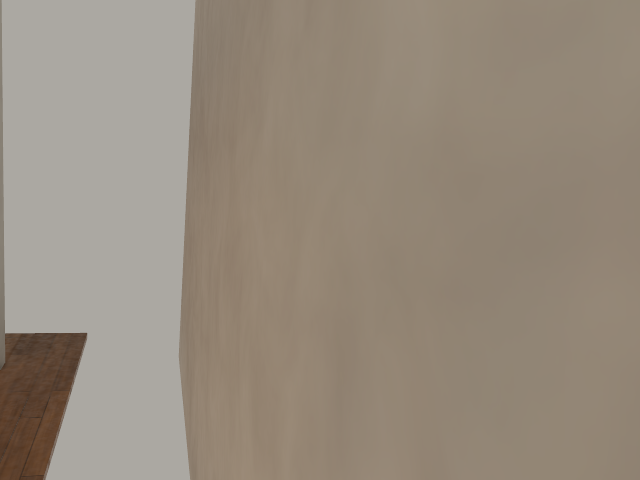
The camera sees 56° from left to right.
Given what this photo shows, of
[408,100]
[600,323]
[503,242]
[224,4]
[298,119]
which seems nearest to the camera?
[600,323]

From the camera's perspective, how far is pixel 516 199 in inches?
16.67

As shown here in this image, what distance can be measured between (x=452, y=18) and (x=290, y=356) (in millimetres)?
695

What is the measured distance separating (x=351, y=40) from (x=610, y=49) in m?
0.50

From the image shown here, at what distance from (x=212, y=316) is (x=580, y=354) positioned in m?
2.13

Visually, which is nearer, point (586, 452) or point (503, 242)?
point (586, 452)

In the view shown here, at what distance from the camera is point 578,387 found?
35.6 centimetres

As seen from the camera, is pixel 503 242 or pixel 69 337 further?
pixel 69 337

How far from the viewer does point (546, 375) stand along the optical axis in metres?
0.39

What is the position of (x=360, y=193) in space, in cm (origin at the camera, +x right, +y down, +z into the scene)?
(4.9, -5.7, 74.1)

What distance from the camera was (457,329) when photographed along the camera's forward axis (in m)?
0.50

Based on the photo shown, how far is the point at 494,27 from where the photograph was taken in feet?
1.51

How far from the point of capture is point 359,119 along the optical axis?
755 millimetres

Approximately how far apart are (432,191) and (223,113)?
71.79 inches

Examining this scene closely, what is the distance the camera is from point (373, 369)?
678 millimetres

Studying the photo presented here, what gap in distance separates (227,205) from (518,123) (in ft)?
5.51

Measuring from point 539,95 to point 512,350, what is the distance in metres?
0.17

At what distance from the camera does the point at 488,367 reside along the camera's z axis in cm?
45.0

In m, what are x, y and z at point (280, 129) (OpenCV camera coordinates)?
(-0.080, -0.223, 1.226)

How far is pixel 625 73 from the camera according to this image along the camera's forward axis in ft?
1.08

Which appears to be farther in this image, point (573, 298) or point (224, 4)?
point (224, 4)

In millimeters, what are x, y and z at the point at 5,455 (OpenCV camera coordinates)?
(-1693, 1160, 3268)

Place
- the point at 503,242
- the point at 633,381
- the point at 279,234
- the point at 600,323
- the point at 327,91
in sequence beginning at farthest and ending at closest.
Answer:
the point at 279,234
the point at 327,91
the point at 503,242
the point at 600,323
the point at 633,381
